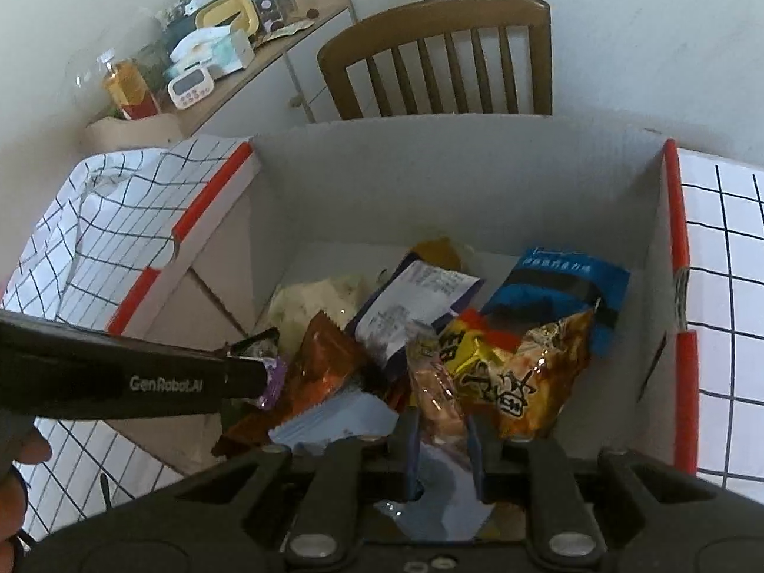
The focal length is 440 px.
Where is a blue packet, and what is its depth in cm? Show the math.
Pixel: (547, 286)
Opposite edges: (505, 280), (618, 312)
Apparent size = sqrt((618 - 505)^2 + (312 - 280)^2) = 117 px
True size: about 6.7 cm
Depth = focal length * true size / apparent size = 440 * 6.7 / 117 = 25.2 cm
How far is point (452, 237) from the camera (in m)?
0.30
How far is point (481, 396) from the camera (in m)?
0.18
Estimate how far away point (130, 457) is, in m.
0.27
